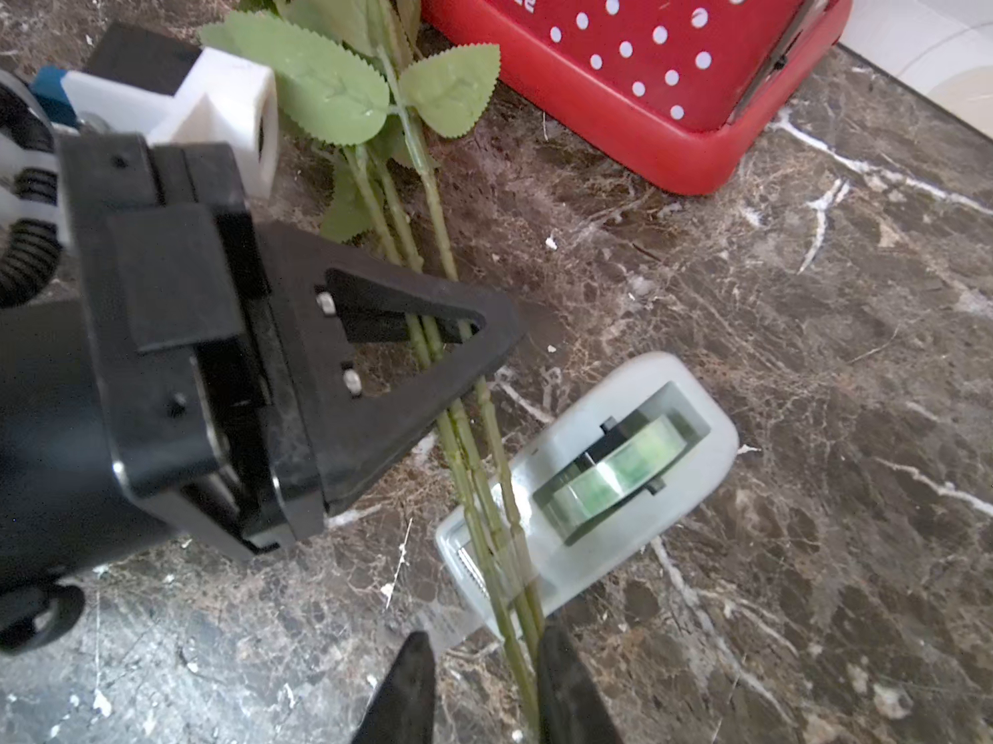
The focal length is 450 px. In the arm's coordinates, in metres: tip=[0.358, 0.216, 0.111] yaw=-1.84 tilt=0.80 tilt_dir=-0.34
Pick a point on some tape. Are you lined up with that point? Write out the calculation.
Tape: pixel (678, 430)
Going straight down, the gripper lands at: (469, 608)
Gap right in the image ≈ 0.073 m
Gap up in the image ≈ 0.061 m
Image right, in the arm's axes = (cos(yaw), sin(yaw)) = (cos(-1.84), sin(-1.84)) = (-0.266, -0.964)
Image up, in the arm's axes = (-sin(yaw), cos(yaw)) = (0.964, -0.266)
Move = gap right * image right + gap up * image up = 0.073 * (-0.266, -0.964) + 0.061 * (0.964, -0.266) = (0.039, -0.087) m
New position = tip + move = (0.358, 0.216) + (0.039, -0.087) = (0.397, 0.129) m
Length of the move = sqrt(0.039^2 + (-0.087)^2) = 0.095 m
Lined up (within 0.02 m)? 0.095 >= 0.02, so no
